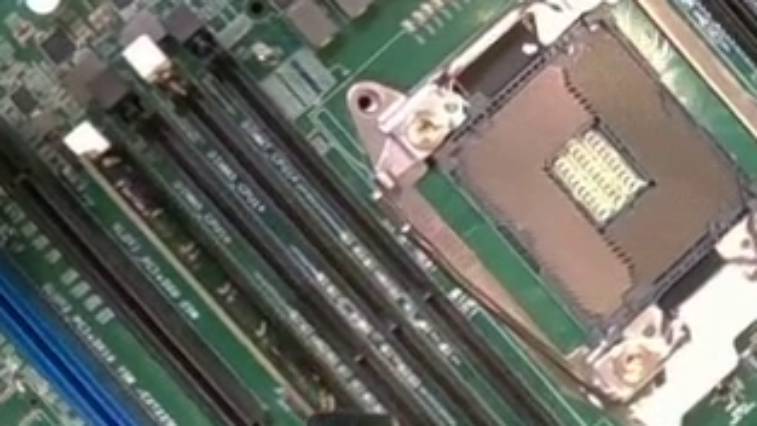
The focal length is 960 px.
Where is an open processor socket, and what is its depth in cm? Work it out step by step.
Position in the image: (588, 173)
Endpoints: (474, 41), (738, 337)
Apparent size = sqrt((738 - 474)^2 + (337 - 41)^2) = 397 px
Real size ≈ 8.7 cm
Depth = focal length * real size / apparent size = 960 * 8.7 / 397 = 21.0 cm
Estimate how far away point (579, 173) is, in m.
0.22
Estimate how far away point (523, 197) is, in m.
0.22
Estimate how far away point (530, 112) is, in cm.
21.6
